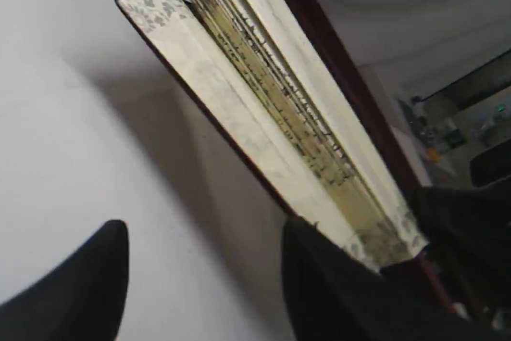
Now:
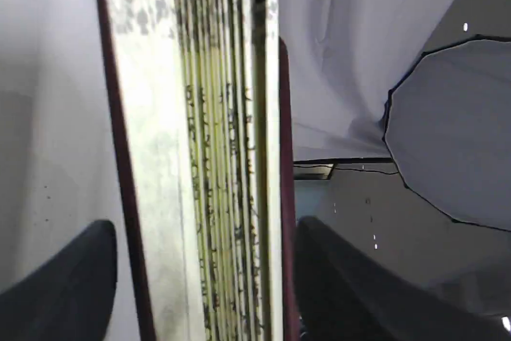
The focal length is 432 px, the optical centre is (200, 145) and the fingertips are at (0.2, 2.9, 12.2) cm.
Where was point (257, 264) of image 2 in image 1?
[304, 101]
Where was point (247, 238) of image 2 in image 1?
[290, 91]
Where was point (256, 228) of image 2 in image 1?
[291, 82]
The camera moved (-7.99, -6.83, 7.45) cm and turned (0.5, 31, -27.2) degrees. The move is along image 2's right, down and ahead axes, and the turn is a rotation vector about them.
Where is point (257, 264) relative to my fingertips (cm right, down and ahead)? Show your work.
In image 1: (304, 101)
Lens distortion: small
Corrected for the turn = (304, 101) rotated by (-0.5, -31, 27.2) degrees = (81, 101)
Parallax in x = 81 - 257 = -176 px
Pixels from centre = 81 - 200 = -119 px
Depth = (focal length · move right - pixels from centre · move ahead) / parallax = (432 · (-7.99) - (-119) · 7.45) / (-176) = (-3451.68 - (-886.55)) / (-176) = -2565.13 / (-176) = 14.6 cm
Right of the camera = (x - centre x) · depth / focal length = (257 - 200) · 14.6 / 432 = 1.9 cm
Down from the camera = (y - centre y) · depth / focal length = (264 - 145) · 14.6 / 432 = 4.0 cm
From the fingertips = (right, down, depth) - fingertips = (1.9, 4.0, 14.6) - (0.2, 2.9, 12.2) = (1.7, 1.1, 2.4) cm
Would closing now pinch that exact spot? no
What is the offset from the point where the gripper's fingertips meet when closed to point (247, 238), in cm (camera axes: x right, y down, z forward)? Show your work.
In image 1: (290, 91)
Lens distortion: small
Corrected for the turn = (290, 91) rotated by (-0.5, -31, 27.2) degrees = (73, 85)
Parallax in x = 73 - 247 = -174 px
Pixels from centre = 73 - 200 = -127 px
Depth = (focal length · move right - pixels from centre · move ahead) / parallax = (432 · (-7.99) - (-127) · 7.45) / (-174) = (-3451.68 - (-946.15)) / (-174) = -2505.53 / (-174) = 14.4 cm
Right of the camera = (x - centre x) · depth / focal length = (247 - 200) · 14.4 / 432 = 1.6 cm
Down from the camera = (y - centre y) · depth / focal length = (238 - 145) · 14.4 / 432 = 3.1 cm
From the fingertips = (right, down, depth) - fingertips = (1.6, 3.1, 14.4) - (0.2, 2.9, 12.2) = (1.4, 0.2, 2.2) cm
Would closing now pinch that exact spot? no
